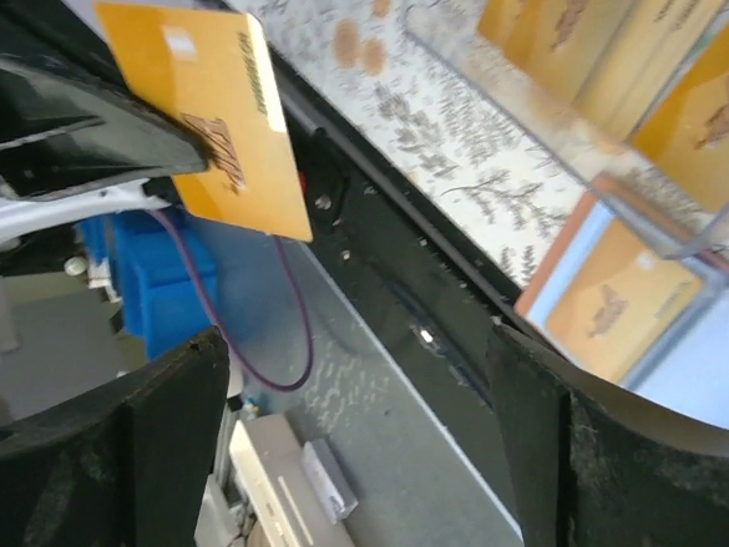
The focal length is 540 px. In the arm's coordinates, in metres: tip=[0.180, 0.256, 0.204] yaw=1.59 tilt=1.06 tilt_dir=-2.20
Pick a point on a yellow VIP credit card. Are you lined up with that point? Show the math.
Yellow VIP credit card: pixel (191, 56)
Spot straight below the gripper: (702, 226)
Offset right in the picture ≈ -0.048 m
Offset up in the picture ≈ 0.073 m
Picture right, in the arm's axes = (cos(yaw), sin(yaw)) = (cos(1.59), sin(1.59)) = (-0.019, 1.000)
Picture up, in the arm's axes = (-sin(yaw), cos(yaw)) = (-1.000, -0.019)
Move = offset right × picture right + offset up × picture up = -0.048 × (-0.019, 1.000) + 0.073 × (-1.000, -0.019) = (-0.072, -0.049) m
Goal = tip + move = (0.180, 0.256) + (-0.072, -0.049) = (0.108, 0.207) m
Length of the move = √((-0.072)² + (-0.049)²) = 0.087 m
Lined up (within 0.02 m)? 0.087 ≥ 0.02, so no
